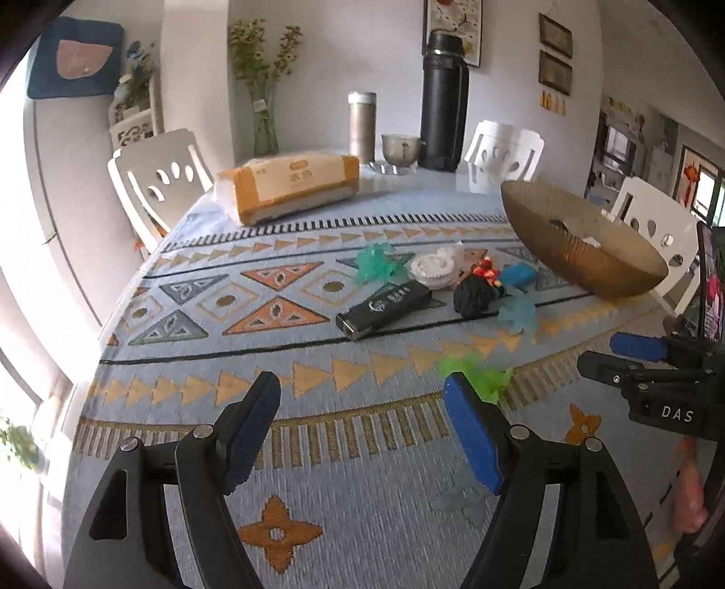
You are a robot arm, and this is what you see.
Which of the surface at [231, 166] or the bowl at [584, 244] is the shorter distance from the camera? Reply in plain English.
Of the surface at [231, 166] and the bowl at [584, 244], nearest the camera position is the bowl at [584, 244].

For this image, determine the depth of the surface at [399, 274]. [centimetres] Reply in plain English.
The camera sees the surface at [399, 274] at a depth of 26.0 centimetres.

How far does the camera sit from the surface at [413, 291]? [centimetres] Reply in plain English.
The estimated depth of the surface at [413, 291] from the camera is 22.2 centimetres.

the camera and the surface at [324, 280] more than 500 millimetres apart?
No

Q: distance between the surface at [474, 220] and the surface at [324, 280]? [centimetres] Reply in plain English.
Measured in 3D, the distance from the surface at [474, 220] to the surface at [324, 280] is 26.1 centimetres.

